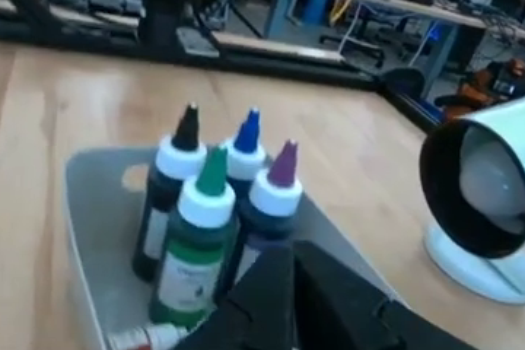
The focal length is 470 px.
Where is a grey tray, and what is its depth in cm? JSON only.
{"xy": [113, 293], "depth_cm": 29.1}
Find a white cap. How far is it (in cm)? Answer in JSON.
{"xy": [274, 199], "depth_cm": 25.8}
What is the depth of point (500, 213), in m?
0.354
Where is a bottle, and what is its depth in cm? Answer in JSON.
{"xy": [180, 153], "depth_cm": 26.0}
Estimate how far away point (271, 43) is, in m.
0.840
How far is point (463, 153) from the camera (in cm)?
37.4
